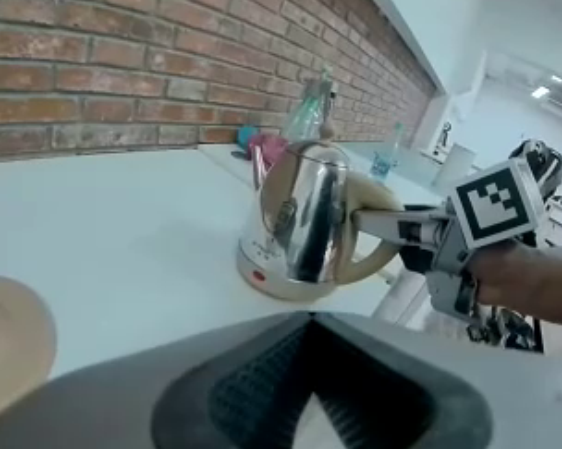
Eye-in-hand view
Find the kettle. Give the pixel, then the depth in centimeters. Don't guess: give "skip" if it isn't shown.
(x=305, y=217), 34.4 cm
